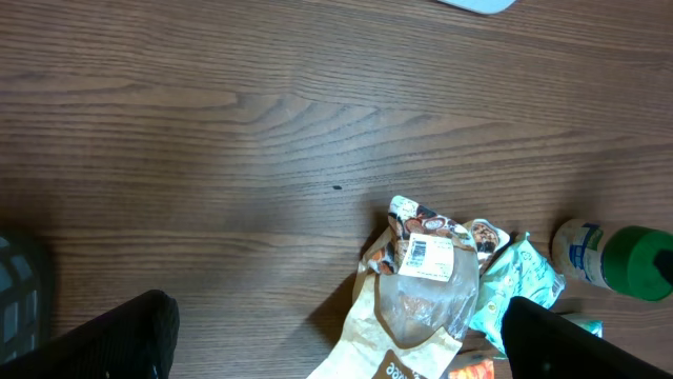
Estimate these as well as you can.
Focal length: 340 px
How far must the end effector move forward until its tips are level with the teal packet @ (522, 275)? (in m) 0.204m.
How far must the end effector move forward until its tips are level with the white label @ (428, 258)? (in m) 0.166m.
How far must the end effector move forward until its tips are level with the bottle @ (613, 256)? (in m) 0.183m.
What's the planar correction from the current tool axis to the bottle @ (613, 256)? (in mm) Right: 255mm and down: 120mm.
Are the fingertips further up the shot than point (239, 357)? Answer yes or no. Yes.
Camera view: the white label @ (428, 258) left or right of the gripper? Right.
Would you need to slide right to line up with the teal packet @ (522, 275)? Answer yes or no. Yes.
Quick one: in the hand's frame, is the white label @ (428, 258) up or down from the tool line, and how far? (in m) Down: 0.108m.
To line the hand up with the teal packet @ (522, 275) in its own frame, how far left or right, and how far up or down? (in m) Right: 0.190m and down: 0.159m.
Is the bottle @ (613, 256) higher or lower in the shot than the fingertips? Higher.
